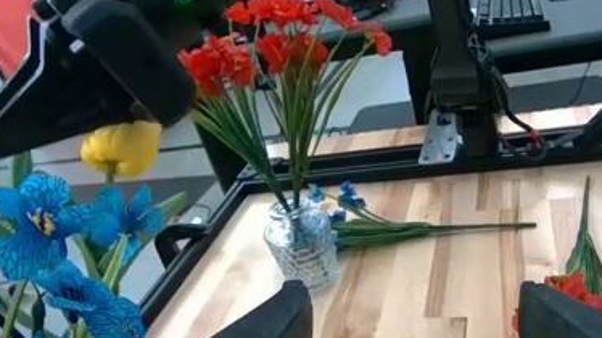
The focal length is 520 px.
The red spray seen at (272, 37) is at a depth of 505 millimetres.
The Euclidean distance from the red spray seen at (272, 37) to the spot at (119, 111) measures 243 millimetres.
Relative to the camera, the spot at (519, 240) sits at a depth of 550 millimetres.
Relative to the camera, the spot at (293, 229) sits at a depth of 564 millimetres.
The spot at (119, 111) sits 292 millimetres from the camera.
Seen from the camera, the spot at (343, 258) lies at a depth of 619 millimetres.
The vector from the spot at (343, 258) to the spot at (245, 42) has a length of 267 millimetres.
When the spot at (39, 103) and the spot at (245, 42) are compared by camera distance, the farther is the spot at (245, 42).
